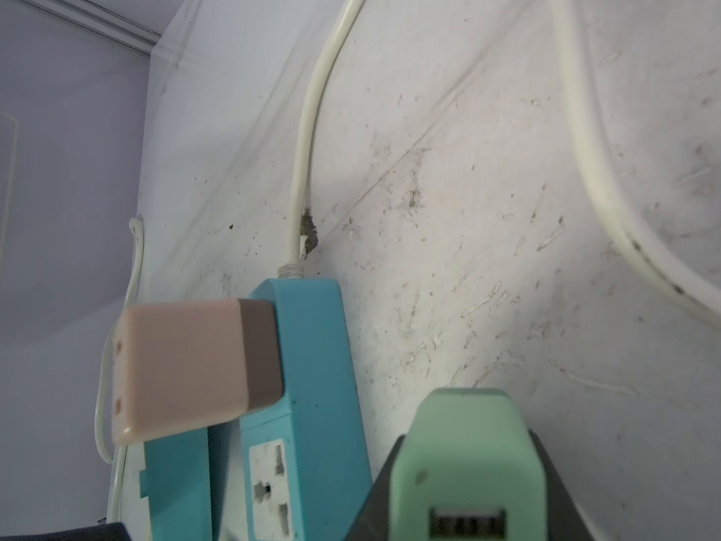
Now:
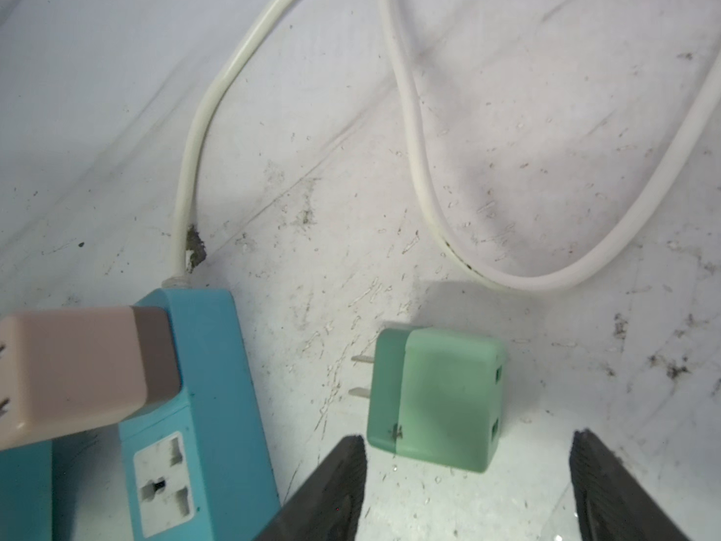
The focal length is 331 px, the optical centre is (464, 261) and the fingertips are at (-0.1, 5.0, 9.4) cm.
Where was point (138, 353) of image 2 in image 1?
[241, 353]
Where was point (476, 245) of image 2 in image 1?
[671, 243]
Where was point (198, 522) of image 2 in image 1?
out of view
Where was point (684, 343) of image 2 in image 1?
out of view
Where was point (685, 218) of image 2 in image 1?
out of view
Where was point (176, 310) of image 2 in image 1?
[282, 304]
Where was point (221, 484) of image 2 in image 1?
[317, 507]
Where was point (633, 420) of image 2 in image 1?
out of view
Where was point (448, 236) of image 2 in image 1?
[636, 231]
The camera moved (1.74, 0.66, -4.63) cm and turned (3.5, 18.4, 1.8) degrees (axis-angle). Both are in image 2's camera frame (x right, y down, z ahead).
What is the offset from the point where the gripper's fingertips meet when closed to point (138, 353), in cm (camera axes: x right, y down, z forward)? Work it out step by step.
Same point in image 1: (241, 353)
Lens distortion: small
Without the rotation = (241, 353) rotated by (-3.5, -18.4, -1.8) degrees = (30, 425)
Disparity in x = 30 - 138 = -108 px
Pixels from centre = 30 - 464 = -434 px
Depth = (focal length × move right - pixels from centre × move ahead) / disparity = (331 × 1.74 - (-434) × (-4.63)) / (-108) = (575.94 - 2009.42) / (-108) = -1433.48 / (-108) = 13.3 cm
Right of the camera ≈ -13.2 cm
Down from the camera ≈ 3.4 cm
Offset = (right, down, depth) - fingertips = (-13.2, 3.4, 13.3) - (-0.1, 5.0, 9.4) = (-13.1, -1.6, 3.9) cm
Would the fingertips close on that exact spot? no
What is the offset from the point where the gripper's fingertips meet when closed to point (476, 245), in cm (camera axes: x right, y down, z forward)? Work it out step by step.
Same point in image 1: (671, 243)
Lens distortion: small
Without the rotation = (671, 243) rotated by (-3.5, -18.4, -1.8) degrees = (544, 260)
Disparity in x = 544 - 476 = 68 px
Pixels from centre = 544 - 464 = 80 px
Depth = (focal length × move right - pixels from centre × move ahead) / disparity = (331 × 1.74 - 80 × (-4.63)) / 68 = (575.94 - (-370.4)) / 68 = 946.34 / 68 = 13.9 cm
Right of the camera = (x - centre x) × depth / focal length = (476 - 464) × 13.9 / 331 = 0.5 cm
Down from the camera = (y - centre y) × depth / focal length = (245 - 261) × 13.9 / 331 = -0.7 cm
Offset = (right, down, depth) - fingertips = (0.5, -0.7, 13.9) - (-0.1, 5.0, 9.4) = (0.6, -5.7, 4.5) cm
Would the fingertips close on that exact spot? no
